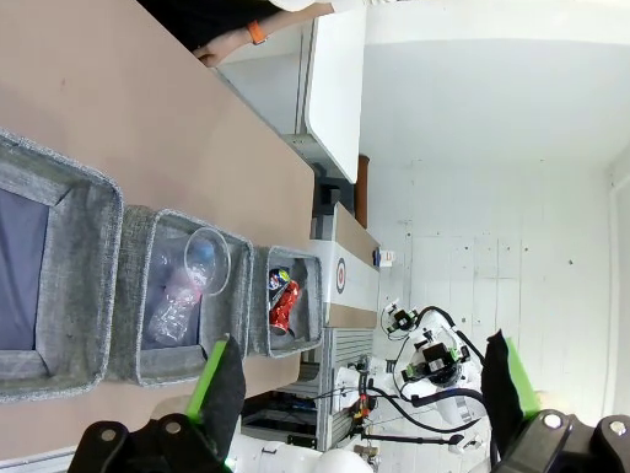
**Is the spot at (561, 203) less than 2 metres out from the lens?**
No

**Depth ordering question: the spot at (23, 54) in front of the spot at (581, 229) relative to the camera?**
Yes

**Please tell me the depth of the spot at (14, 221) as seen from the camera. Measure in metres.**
0.4 metres, roughly.

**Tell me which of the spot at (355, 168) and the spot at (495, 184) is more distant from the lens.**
the spot at (495, 184)

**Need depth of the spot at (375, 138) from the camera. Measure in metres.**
Maybe 3.4 metres.

